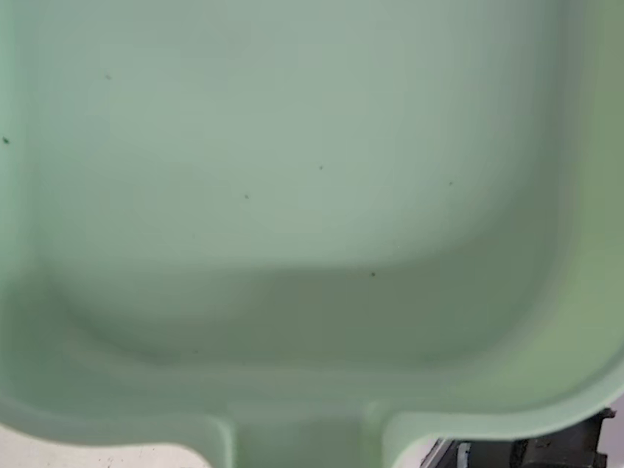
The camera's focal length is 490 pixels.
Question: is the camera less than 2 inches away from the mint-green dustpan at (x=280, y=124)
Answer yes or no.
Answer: no

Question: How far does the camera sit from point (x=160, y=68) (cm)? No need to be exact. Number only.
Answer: 11

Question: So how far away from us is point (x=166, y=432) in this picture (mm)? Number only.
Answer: 72

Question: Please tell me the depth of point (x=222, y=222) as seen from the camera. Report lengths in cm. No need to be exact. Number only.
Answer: 11

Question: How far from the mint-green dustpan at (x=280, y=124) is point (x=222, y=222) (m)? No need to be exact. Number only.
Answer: 0.02

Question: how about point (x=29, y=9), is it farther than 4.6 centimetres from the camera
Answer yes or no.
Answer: yes

